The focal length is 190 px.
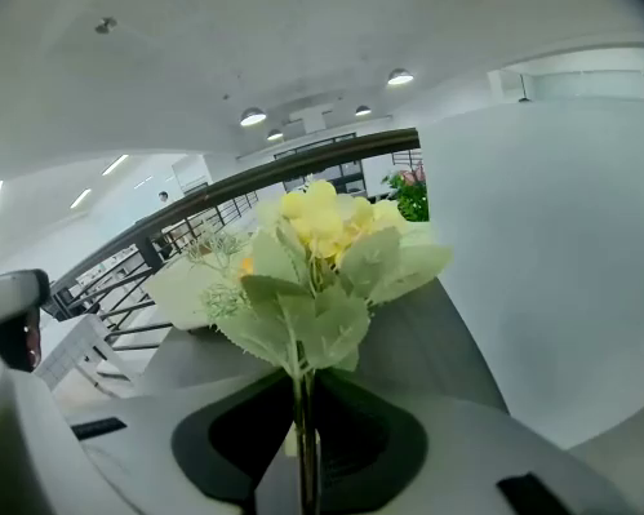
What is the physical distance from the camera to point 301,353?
0.088 meters

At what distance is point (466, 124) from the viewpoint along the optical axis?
12.7 cm

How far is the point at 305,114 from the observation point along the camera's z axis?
507.4 cm

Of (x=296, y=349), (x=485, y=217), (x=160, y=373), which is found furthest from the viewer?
(x=160, y=373)

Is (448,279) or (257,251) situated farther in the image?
(448,279)

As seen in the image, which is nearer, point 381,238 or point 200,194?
point 381,238

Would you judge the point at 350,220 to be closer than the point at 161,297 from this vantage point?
Yes

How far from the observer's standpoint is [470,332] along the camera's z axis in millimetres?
190

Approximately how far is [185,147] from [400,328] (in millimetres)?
4489

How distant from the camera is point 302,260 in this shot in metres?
0.099

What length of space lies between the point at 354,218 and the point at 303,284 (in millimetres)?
46

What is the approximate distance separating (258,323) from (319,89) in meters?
6.203

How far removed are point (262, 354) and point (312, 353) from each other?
0.084 ft

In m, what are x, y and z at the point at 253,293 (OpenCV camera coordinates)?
(-0.033, 0.017, 0.089)

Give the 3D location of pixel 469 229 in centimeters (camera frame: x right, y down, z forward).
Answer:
(15.1, -3.0, 17.5)

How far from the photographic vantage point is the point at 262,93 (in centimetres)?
368.5

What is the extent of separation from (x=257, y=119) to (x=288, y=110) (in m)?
2.312

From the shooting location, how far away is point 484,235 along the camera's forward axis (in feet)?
0.494

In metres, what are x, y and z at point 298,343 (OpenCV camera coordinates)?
(-0.011, 0.042, 0.088)

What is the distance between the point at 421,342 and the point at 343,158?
0.567 metres

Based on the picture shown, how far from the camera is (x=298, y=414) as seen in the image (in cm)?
8.3

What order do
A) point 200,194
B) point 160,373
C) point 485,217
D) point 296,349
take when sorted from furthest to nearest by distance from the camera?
point 200,194, point 160,373, point 485,217, point 296,349

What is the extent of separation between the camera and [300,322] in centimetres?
8.9
